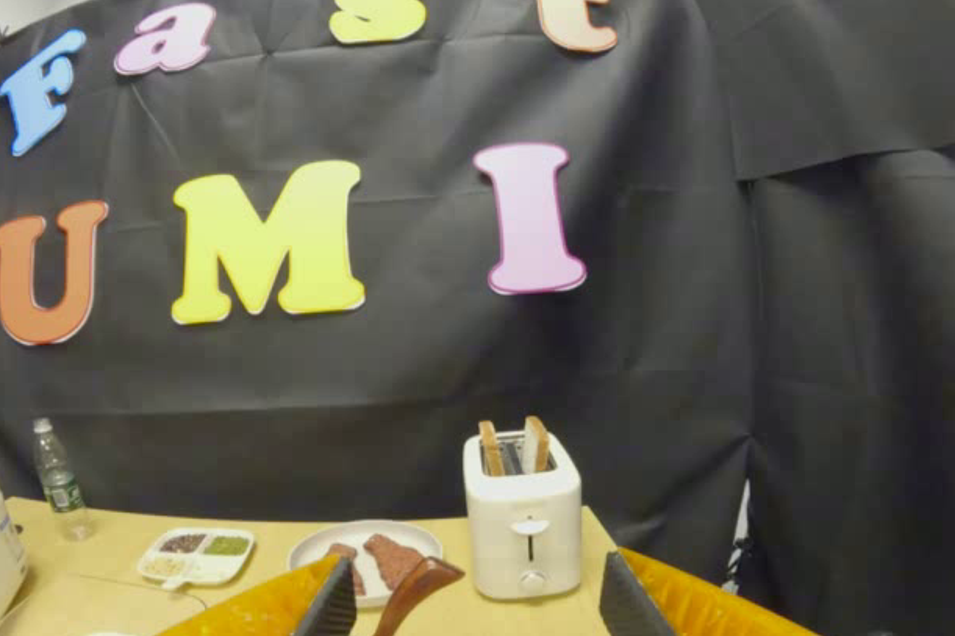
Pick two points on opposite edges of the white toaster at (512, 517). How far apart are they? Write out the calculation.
True span ≈ 11.9 cm
Opposite edges: (468, 518), (578, 516)
Apparent span = sqrt((578 - 468)^2 + (518 - 516)^2) = 110 px
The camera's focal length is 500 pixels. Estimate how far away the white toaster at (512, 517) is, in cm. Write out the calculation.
Distance from the camera = focal length * true span / apparent span = 500 * 11.9 / 110 = 54.1 cm
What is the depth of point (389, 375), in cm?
84.1
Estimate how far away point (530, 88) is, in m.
0.838
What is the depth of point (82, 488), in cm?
72.2
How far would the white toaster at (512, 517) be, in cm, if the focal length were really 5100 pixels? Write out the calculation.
Distance from the camera = focal length * true span / apparent span = 5100 * 11.9 / 110 = 551.7 cm
